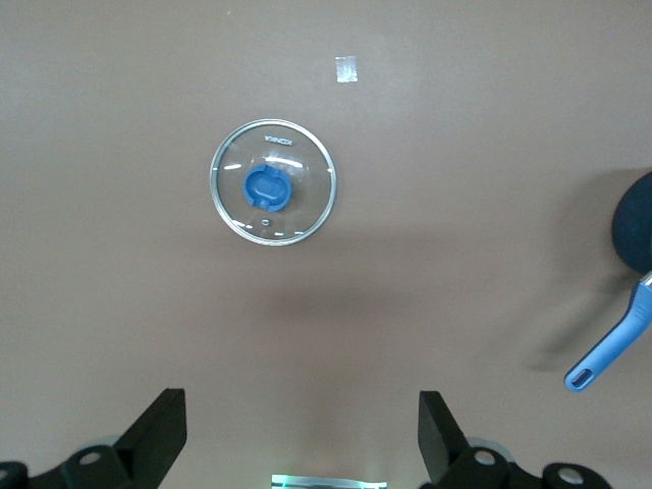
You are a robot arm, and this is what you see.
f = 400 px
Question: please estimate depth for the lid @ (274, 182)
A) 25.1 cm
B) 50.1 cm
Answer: B) 50.1 cm

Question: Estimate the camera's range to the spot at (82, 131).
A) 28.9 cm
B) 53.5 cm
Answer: B) 53.5 cm

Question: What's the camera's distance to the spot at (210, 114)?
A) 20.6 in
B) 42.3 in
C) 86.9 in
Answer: A) 20.6 in

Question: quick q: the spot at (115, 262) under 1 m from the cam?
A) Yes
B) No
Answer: A) Yes

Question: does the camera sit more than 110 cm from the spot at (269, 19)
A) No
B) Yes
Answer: A) No

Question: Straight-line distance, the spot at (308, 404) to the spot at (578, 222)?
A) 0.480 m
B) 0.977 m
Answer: A) 0.480 m

